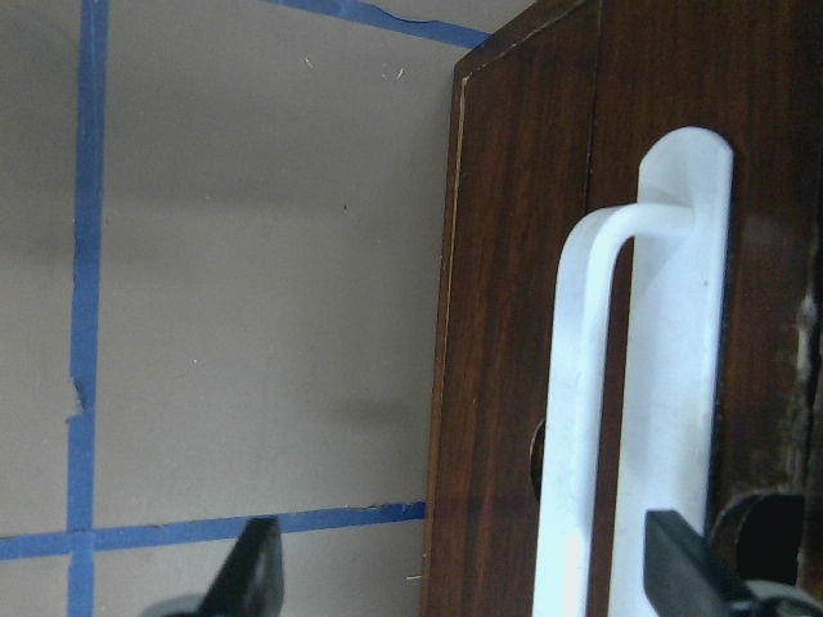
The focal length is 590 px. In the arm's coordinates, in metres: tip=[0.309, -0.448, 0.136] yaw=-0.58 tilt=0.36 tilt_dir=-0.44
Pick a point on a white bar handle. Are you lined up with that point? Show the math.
White bar handle: pixel (675, 224)
Going straight down, the gripper lands at: (338, 418)
Gap right in the picture ~ 0.046 m
Gap up in the picture ~ 0.079 m
Picture right, in the arm's axes = (cos(yaw), sin(yaw)) = (cos(-0.58), sin(-0.58)) = (0.836, -0.548)
Picture up, in the arm's axes = (-sin(yaw), cos(yaw)) = (0.548, 0.836)
Move = gap right * picture right + gap up * picture up = 0.046 * (0.836, -0.548) + 0.079 * (0.548, 0.836) = (0.082, 0.041) m
Goal = tip + move = (0.309, -0.448) + (0.082, 0.041) = (0.391, -0.407) m
Distance to move = sqrt(0.082**2 + 0.041**2) = 0.092 m
Lined up (within 0.02 m)? 0.092 >= 0.02, so no
